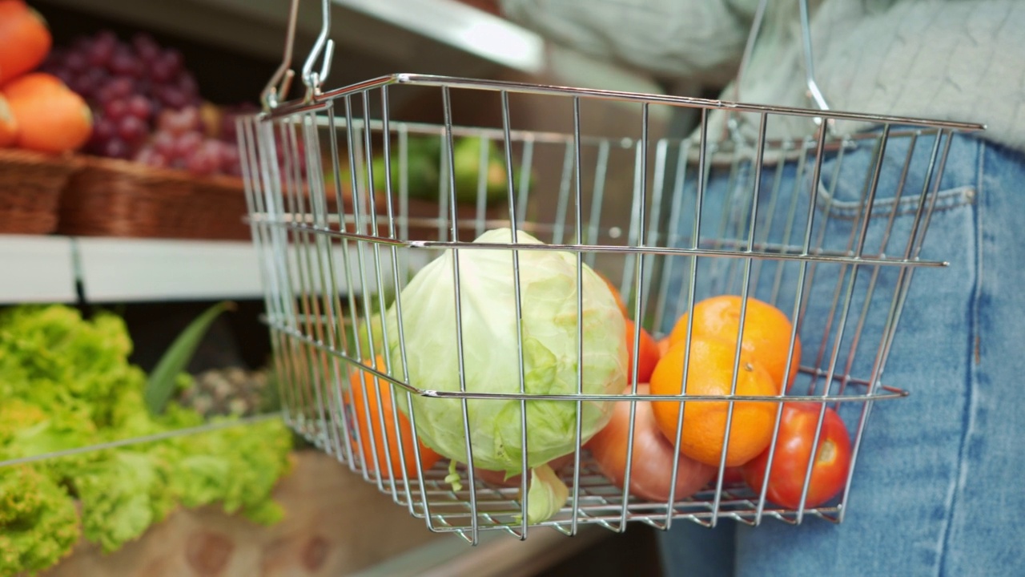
the bunch of red grapes len (cm):
26
the green vegetable @ (504, 357)_width (cm):
16
the orange fruit @ (756, 332) depth value (cm):
65
the orange fruit @ (756, 332) maximum length (cm):
8
